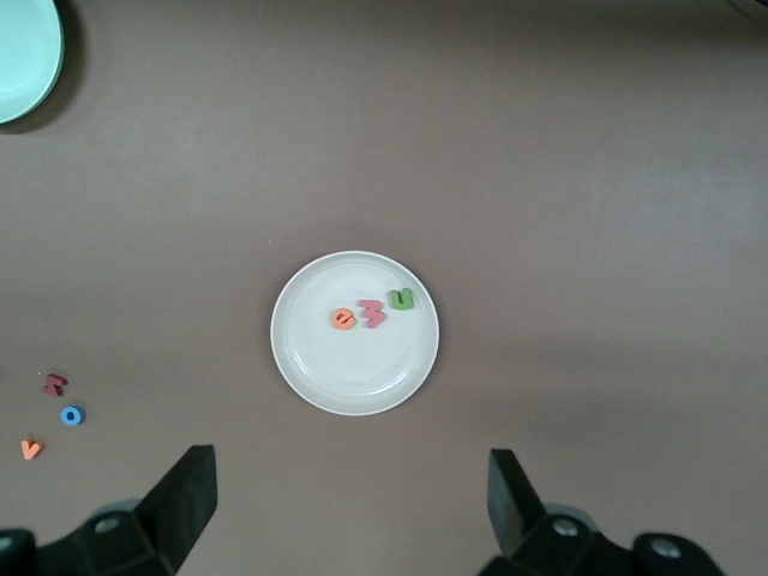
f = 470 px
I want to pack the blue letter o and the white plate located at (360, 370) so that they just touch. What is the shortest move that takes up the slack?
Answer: 26.2 cm
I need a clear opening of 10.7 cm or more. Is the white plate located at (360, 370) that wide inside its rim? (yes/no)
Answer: yes
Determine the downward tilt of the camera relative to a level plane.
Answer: 83 deg
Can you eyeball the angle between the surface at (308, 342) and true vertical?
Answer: 87 deg
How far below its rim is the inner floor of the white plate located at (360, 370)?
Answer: 1.4 cm
